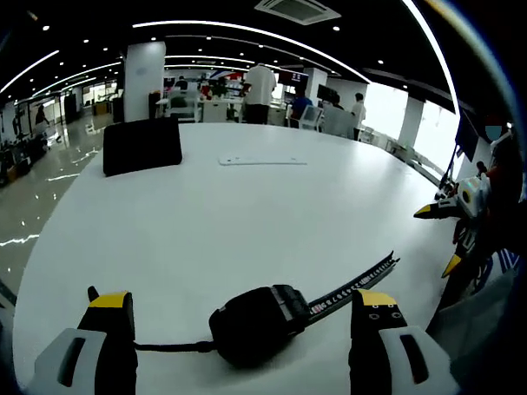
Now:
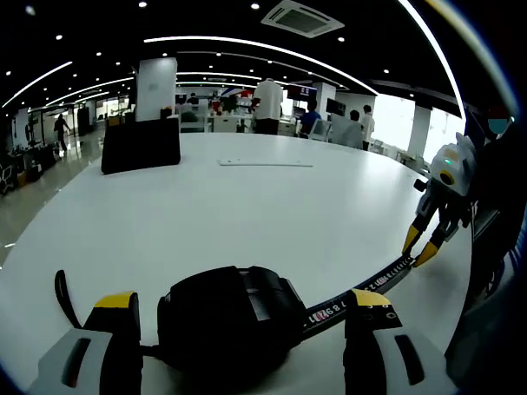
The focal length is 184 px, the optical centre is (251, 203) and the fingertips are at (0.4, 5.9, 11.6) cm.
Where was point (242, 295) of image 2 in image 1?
[275, 306]
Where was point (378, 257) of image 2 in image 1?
[367, 253]
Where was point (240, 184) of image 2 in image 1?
[242, 187]
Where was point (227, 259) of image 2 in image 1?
[234, 257]
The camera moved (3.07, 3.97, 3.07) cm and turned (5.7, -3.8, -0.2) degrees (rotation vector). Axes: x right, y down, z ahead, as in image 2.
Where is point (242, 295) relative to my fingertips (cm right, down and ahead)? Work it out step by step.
Same point in image 1: (275, 306)
Lens distortion: too large to triangulate
Depth ≈ 7.2 cm
Right of the camera ≈ -0.4 cm
Down from the camera ≈ 3.9 cm
From the fingertips = (right, down, depth) − fingertips = (-0.4, 3.9, 7.2) − (0.4, 5.9, 11.6) = (-0.8, -2.0, -4.4) cm
Between the fingers? no
